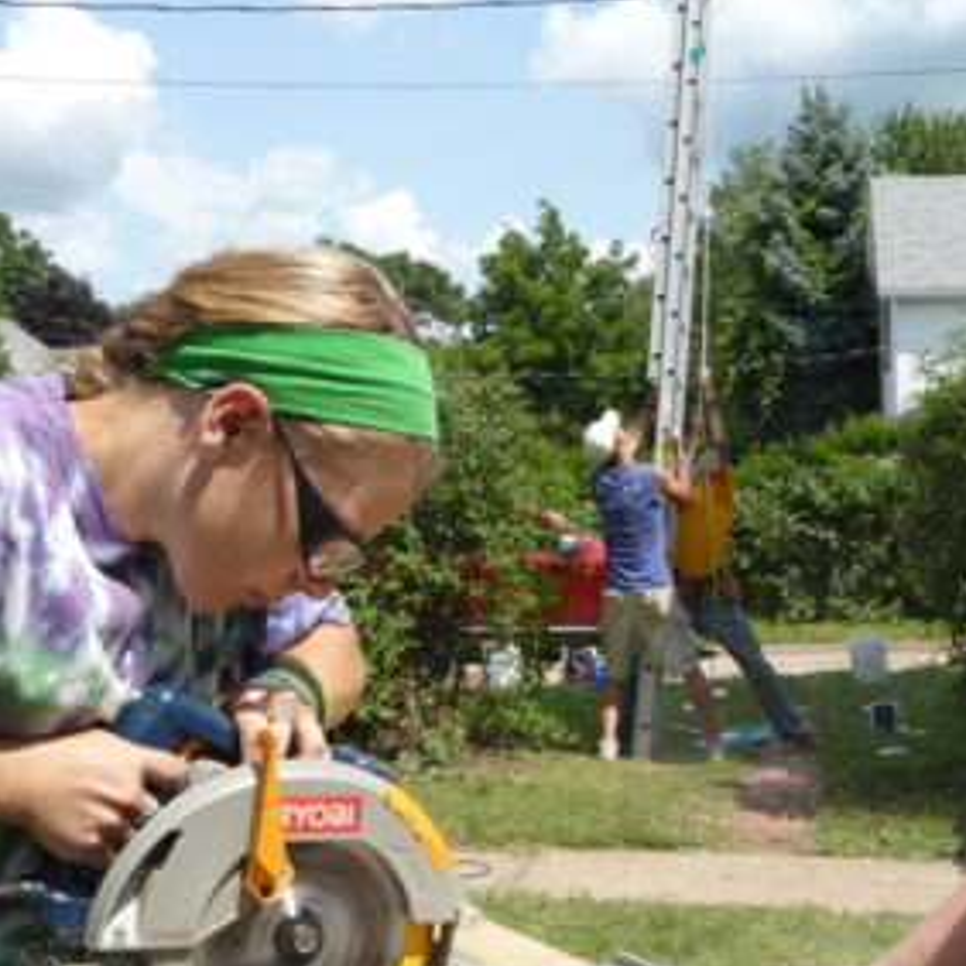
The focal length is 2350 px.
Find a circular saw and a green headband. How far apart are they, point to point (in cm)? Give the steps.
Circular saw: at (272, 895), depth ≈ 153.4 cm
Green headband: at (310, 371), depth ≈ 165.2 cm
Gap in the image plane ≈ 35.5 cm
Depth gap = 165.2 − 153.4 = 11.8 cm
Straight-line distance = √(gap in the image plane² + depth gap²) = √(35.5² + 11.8²) = 37.4 cm
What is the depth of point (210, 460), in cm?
164.8
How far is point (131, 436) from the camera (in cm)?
166.1
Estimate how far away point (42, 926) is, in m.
1.61
